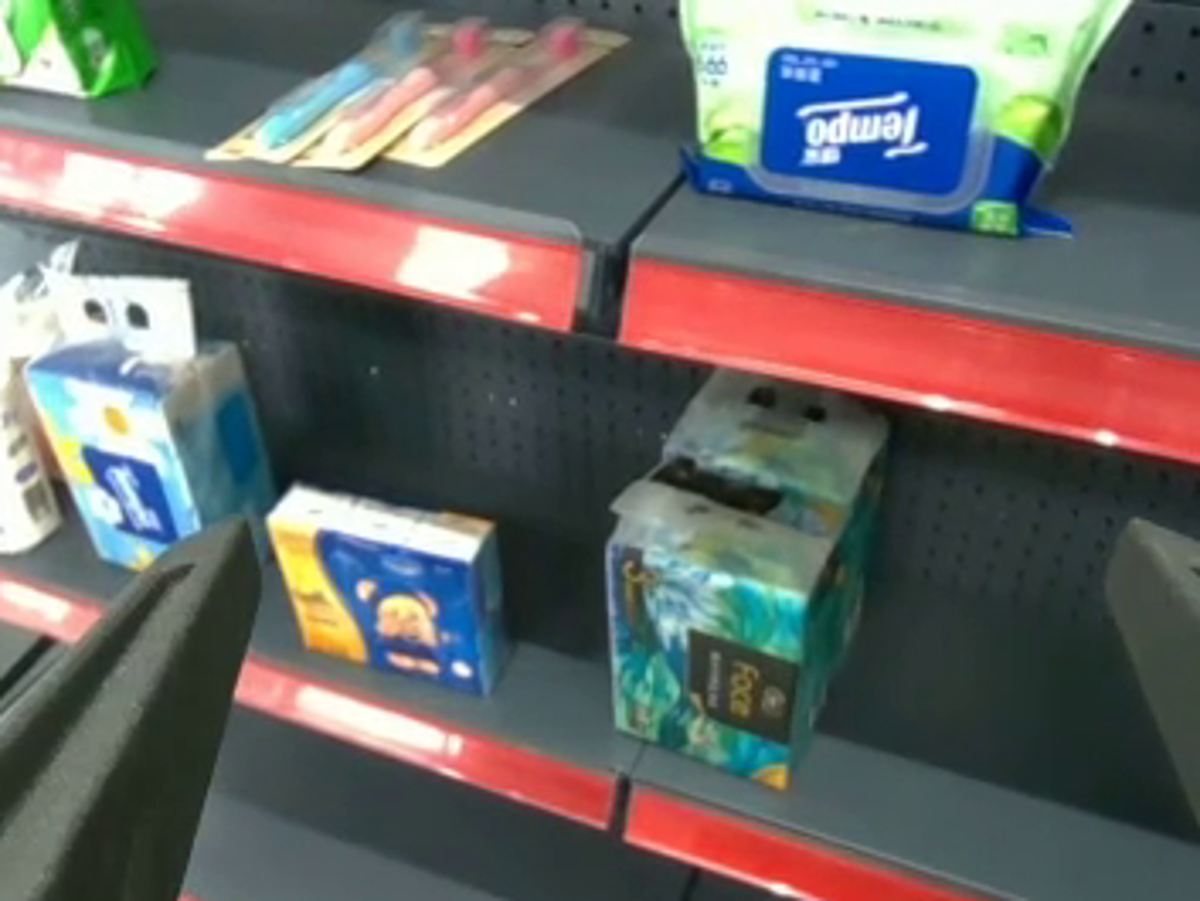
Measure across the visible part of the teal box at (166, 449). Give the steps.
Physical size ≈ 14.4 cm
Edges: (58, 458), (258, 442)
Size in the image = √((258 − 58)² + (458 − 442)²) = 201 px
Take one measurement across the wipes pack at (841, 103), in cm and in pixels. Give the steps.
Physical size ≈ 16.4 cm
Edges: (698, 103), (1072, 103)
Size in the image = 1072 − 698 = 374 px
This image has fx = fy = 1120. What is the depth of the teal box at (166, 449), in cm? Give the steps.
Depth = focal length × physical size ÷ size in the image = 1120 × 14.4 ÷ 201 = 80.2 cm
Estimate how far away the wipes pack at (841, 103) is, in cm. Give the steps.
Depth = focal length × physical size ÷ size in the image = 1120 × 16.4 ÷ 374 = 49.1 cm
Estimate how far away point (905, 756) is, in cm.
78.5
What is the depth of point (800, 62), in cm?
49.3
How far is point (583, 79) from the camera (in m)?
0.66
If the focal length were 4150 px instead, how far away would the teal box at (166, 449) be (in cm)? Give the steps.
Depth = focal length × physical size ÷ size in the image = 4150 × 14.4 ÷ 201 = 297.3 cm
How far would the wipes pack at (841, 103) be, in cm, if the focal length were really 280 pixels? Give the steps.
Depth = focal length × physical size ÷ size in the image = 280 × 16.4 ÷ 374 = 12.3 cm
